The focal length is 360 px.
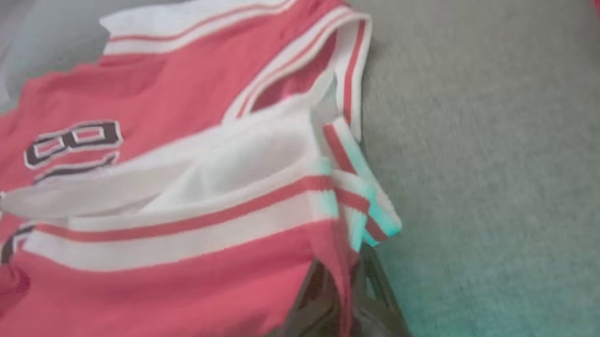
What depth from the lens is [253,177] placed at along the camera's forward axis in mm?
131

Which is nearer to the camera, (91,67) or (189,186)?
(189,186)

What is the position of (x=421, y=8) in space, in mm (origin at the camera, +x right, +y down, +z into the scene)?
(67, -88, 205)

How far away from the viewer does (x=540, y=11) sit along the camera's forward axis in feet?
0.56

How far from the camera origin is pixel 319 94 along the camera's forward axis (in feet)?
0.52

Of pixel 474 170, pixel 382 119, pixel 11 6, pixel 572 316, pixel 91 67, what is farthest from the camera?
pixel 11 6

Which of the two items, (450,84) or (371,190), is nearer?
(371,190)

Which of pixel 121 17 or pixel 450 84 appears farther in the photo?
pixel 121 17

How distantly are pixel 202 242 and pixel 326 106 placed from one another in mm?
74

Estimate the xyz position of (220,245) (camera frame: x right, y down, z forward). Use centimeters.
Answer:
(-2.7, 2.6, 12.2)

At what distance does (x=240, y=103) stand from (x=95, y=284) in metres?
0.10

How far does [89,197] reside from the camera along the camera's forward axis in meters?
0.15

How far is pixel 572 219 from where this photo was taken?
10.4 cm

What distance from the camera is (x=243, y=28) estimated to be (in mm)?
241

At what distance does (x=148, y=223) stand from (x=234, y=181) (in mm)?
35

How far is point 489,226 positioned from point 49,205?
0.17 meters

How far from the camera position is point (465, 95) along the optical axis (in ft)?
0.50

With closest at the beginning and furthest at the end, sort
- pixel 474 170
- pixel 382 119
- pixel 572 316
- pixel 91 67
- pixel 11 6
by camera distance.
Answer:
pixel 572 316 → pixel 474 170 → pixel 382 119 → pixel 91 67 → pixel 11 6

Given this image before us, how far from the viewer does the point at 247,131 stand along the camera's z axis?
0.14 meters

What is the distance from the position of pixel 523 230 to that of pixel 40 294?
184 mm

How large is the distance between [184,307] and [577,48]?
0.623 feet

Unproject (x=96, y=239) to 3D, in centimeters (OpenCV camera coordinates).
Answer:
(-7.6, 2.7, 13.9)

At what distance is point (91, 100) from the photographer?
24.6 centimetres
